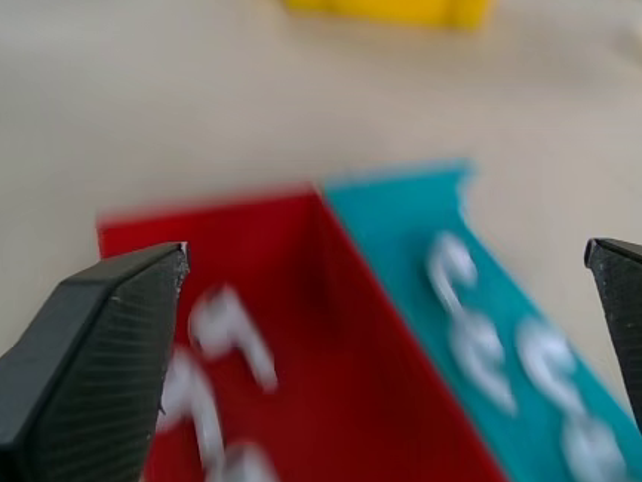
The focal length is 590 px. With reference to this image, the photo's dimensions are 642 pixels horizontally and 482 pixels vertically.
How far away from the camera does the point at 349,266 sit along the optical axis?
187mm

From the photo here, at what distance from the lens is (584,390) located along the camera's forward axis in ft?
0.609

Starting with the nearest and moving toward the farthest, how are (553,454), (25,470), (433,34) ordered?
1. (25,470)
2. (553,454)
3. (433,34)

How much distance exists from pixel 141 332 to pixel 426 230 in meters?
0.159

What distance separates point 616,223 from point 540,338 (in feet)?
0.344

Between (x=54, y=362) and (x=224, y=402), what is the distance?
117mm

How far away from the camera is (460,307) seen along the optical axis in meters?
0.200

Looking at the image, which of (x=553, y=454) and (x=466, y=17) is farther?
(x=466, y=17)

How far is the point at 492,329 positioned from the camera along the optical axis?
0.197 metres

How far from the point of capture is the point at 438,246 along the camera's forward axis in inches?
8.69

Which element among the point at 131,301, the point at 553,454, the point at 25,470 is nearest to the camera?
the point at 25,470

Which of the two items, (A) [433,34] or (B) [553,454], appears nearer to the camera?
(B) [553,454]

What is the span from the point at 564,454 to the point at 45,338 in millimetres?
152

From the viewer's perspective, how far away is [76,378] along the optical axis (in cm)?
6.5

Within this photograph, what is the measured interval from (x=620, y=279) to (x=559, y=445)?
0.330 ft

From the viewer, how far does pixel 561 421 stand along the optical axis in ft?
0.578

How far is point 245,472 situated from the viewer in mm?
162

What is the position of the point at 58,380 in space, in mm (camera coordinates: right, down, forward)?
(-27, 14, 63)

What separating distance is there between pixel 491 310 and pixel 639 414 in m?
0.120

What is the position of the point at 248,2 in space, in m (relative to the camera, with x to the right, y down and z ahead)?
(-0.047, -0.156, 0.381)

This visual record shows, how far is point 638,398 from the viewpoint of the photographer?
85mm

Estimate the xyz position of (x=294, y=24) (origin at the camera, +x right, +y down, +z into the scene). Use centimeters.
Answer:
(-1.7, -13.8, 37.1)

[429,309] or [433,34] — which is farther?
[433,34]
